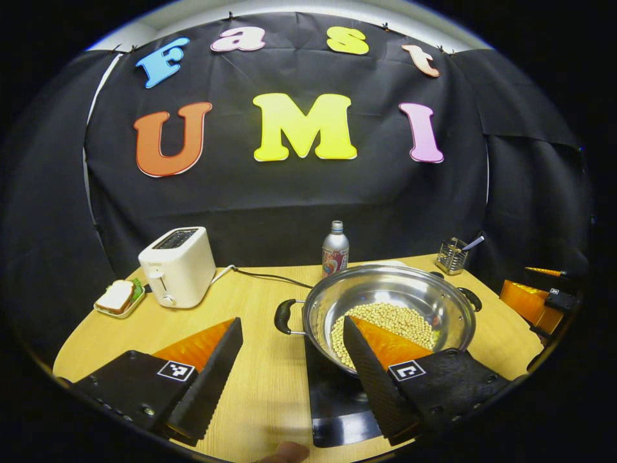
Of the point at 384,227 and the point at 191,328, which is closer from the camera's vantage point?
the point at 191,328

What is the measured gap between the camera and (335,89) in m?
0.58

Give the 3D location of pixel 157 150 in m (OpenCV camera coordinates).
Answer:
(-0.517, -0.323, 0.514)

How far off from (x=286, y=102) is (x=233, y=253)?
2.090ft

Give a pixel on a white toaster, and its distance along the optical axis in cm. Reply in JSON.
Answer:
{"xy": [177, 267], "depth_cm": 35.3}

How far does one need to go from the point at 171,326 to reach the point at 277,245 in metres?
0.46

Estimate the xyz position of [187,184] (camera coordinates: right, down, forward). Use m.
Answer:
(-0.403, -0.180, 0.585)

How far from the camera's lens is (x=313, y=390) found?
0.20m

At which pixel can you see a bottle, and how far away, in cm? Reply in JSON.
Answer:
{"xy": [334, 249], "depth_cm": 44.3}

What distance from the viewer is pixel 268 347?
303 mm

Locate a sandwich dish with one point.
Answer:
[117,298]

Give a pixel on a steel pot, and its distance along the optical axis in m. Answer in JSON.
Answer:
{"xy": [396, 287], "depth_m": 0.355}

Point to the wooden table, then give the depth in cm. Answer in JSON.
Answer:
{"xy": [248, 302], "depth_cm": 44.3}

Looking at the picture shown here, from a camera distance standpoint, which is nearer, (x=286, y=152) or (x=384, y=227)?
(x=286, y=152)

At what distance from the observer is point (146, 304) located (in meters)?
0.37

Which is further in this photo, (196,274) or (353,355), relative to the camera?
(196,274)

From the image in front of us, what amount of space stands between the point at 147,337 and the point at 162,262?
0.640ft

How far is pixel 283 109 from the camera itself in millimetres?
584

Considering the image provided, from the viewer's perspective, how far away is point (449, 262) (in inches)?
19.63

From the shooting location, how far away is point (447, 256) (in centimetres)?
51.6

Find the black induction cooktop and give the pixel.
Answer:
[338, 402]

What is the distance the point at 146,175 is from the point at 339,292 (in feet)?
2.41

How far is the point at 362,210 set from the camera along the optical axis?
27.32 inches
